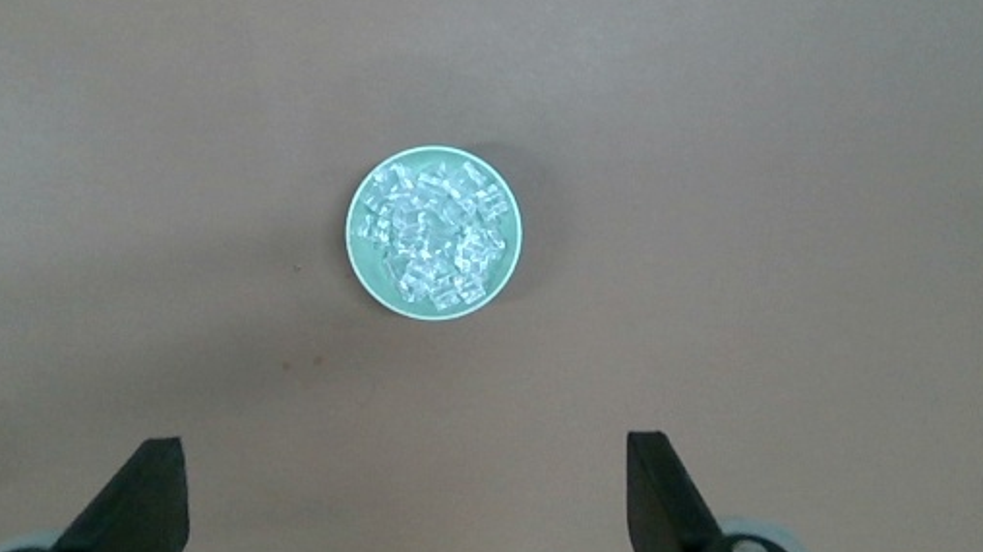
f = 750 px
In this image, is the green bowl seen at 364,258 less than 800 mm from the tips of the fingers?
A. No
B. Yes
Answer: B.
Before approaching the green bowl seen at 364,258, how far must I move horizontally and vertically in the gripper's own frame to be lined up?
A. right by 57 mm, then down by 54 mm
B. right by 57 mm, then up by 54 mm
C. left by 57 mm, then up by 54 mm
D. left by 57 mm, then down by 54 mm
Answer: D.
